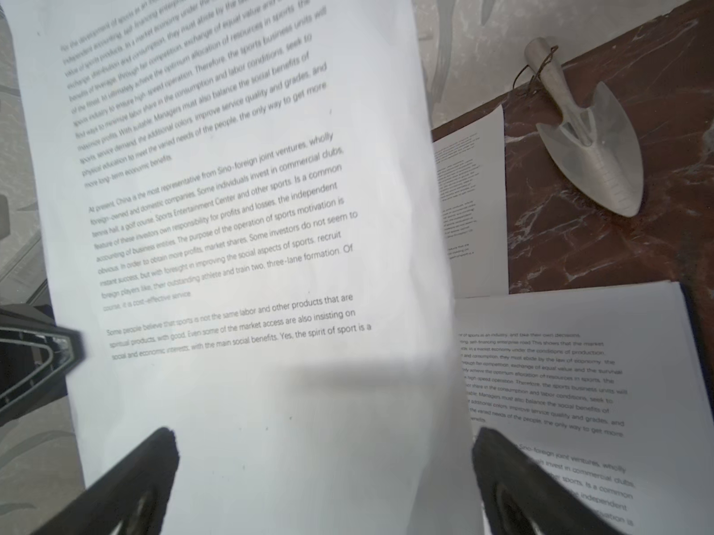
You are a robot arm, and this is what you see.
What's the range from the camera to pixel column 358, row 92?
12.9 cm
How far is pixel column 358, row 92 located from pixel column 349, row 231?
5.5 cm
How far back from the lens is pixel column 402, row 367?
13.1 cm
